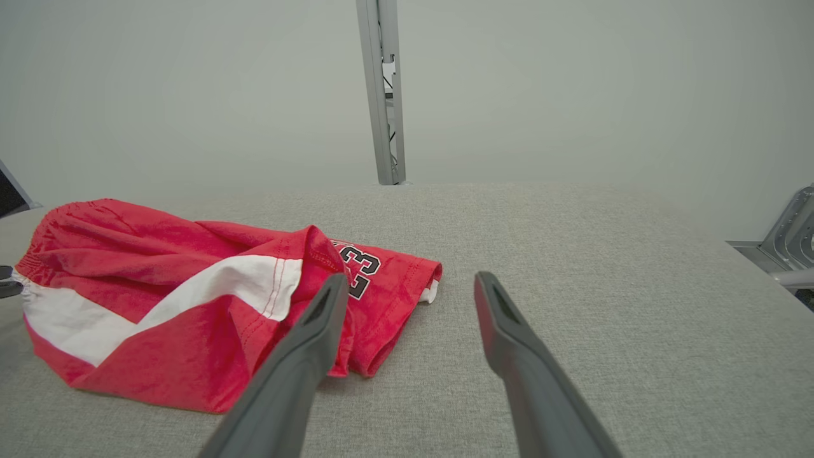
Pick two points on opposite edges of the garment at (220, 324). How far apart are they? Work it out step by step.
Physical span ≈ 13.9 cm
Edges: (209, 411), (234, 223)
Apparent span = √((234 - 209)² + (411 - 223)²) = 190 px
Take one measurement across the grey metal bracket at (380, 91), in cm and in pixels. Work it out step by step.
Physical span ≈ 6.9 cm
Edges: (367, 93), (400, 90)
Apparent span = √((400 - 367)² + (93 - 90)²) = 33 px
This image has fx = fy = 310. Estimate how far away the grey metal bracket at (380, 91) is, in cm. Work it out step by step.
Distance = focal length × physical span / apparent span = 310 × 6.9 / 33 = 64.8 cm
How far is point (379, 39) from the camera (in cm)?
58.9
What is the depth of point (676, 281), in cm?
26.4
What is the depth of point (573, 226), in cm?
33.9
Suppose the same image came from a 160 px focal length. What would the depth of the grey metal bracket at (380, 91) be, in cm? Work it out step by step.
Distance = focal length × physical span / apparent span = 160 × 6.9 / 33 = 33.5 cm
